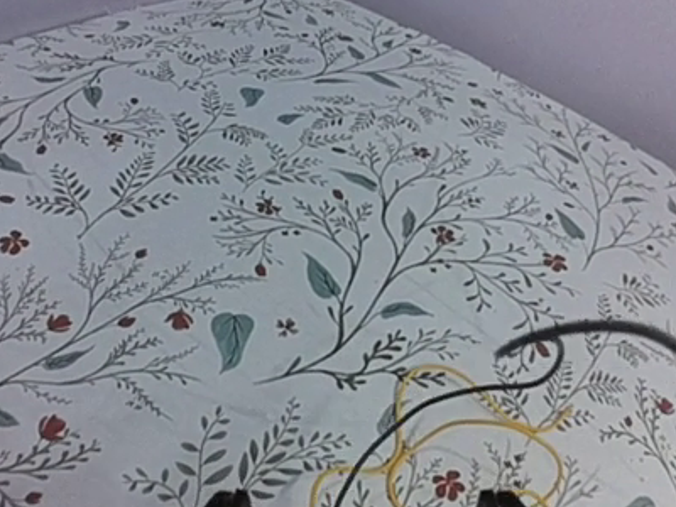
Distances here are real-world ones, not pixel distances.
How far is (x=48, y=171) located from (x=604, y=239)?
1.214 ft

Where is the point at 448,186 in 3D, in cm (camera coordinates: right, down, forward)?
(7.5, -4.5, 38.4)

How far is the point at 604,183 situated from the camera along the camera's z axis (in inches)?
17.50

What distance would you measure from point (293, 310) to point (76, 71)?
0.895 feet

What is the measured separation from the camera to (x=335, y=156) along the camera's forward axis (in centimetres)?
38.2

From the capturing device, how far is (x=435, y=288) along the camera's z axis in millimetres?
308

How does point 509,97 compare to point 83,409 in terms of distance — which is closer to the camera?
point 83,409

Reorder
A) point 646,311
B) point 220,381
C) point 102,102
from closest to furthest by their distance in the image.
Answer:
point 220,381 < point 646,311 < point 102,102

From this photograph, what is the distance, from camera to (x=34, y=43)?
41.8 centimetres

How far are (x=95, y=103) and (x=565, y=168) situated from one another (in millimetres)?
367

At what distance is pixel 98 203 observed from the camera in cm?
29.9

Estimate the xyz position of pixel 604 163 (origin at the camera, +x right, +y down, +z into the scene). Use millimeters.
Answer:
(238, -80, 474)

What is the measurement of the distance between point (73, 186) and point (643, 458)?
33.6 centimetres

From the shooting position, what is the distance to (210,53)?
462 mm

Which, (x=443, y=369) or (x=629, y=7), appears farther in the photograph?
(x=629, y=7)

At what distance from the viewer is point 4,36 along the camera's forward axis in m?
0.44

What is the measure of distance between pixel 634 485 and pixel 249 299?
0.21m

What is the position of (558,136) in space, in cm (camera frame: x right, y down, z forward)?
(20.1, -10.6, 49.1)

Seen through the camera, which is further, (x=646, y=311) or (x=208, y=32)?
(x=208, y=32)

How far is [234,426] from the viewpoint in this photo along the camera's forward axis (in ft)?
0.73

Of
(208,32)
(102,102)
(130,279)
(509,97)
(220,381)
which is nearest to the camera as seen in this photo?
(220,381)

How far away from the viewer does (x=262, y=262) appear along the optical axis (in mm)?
294

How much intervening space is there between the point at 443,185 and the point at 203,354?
0.21 m
